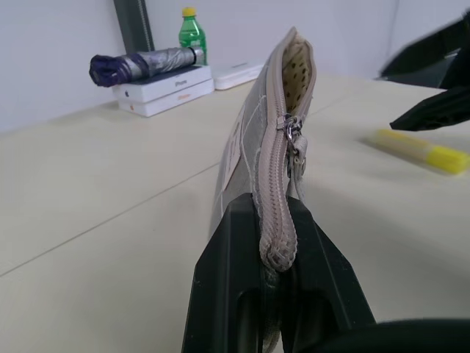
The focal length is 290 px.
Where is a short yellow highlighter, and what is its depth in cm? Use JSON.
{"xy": [452, 161], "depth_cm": 29.1}
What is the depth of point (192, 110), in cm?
51.5
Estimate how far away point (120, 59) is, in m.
0.48
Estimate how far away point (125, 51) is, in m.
0.84
